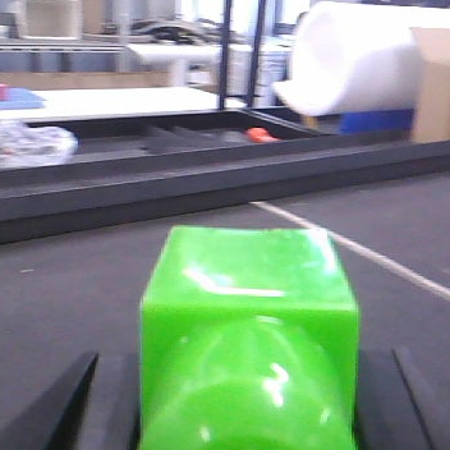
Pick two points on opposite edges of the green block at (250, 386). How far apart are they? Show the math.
Actual size ~ 3.4 cm
Opposite edges: (141, 386), (356, 386)
Apparent size = 356 - 141 = 215 px
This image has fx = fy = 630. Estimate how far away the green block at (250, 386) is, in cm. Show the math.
Distance = focal length * actual size / apparent size = 630 * 3.4 / 215 = 10.0 cm
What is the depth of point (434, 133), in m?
1.716
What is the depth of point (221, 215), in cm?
118.6
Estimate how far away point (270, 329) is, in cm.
10.0
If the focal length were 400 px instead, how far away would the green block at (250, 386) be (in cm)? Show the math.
Distance = focal length * actual size / apparent size = 400 * 3.4 / 215 = 6.3 cm
